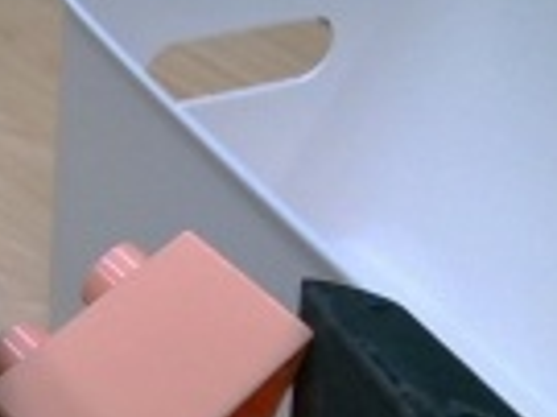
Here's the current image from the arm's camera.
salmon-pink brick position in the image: (146, 394)
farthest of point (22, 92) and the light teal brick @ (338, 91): can't see any light teal brick
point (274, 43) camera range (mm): 580
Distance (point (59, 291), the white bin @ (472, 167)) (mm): 167
